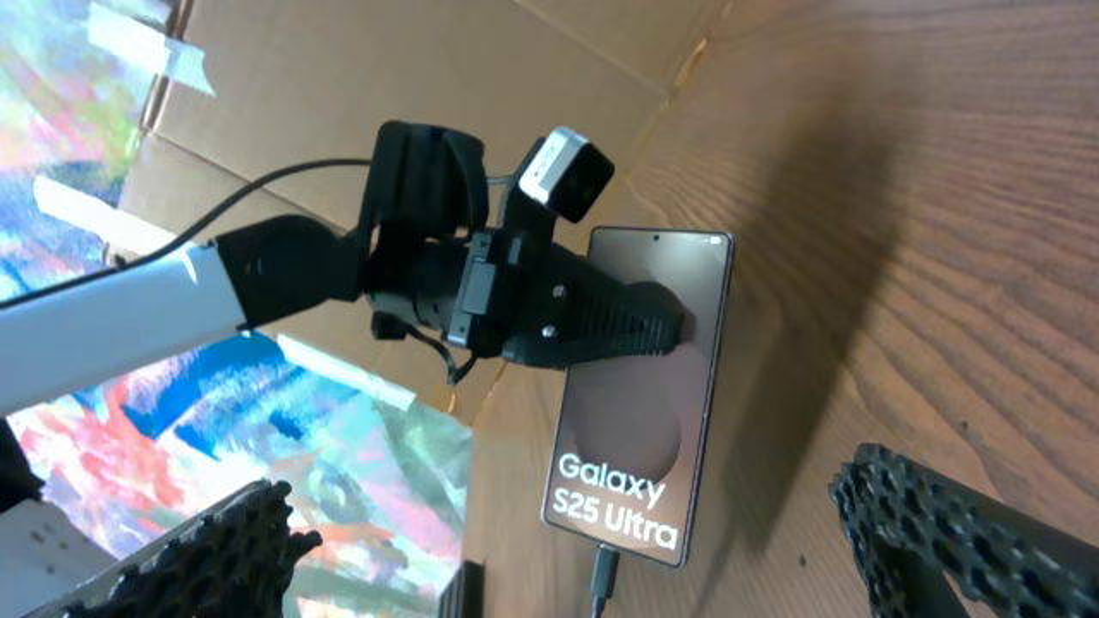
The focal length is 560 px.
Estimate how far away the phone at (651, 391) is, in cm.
29.6
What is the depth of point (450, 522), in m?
1.022
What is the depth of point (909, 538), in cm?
7.6
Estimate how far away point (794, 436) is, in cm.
27.7
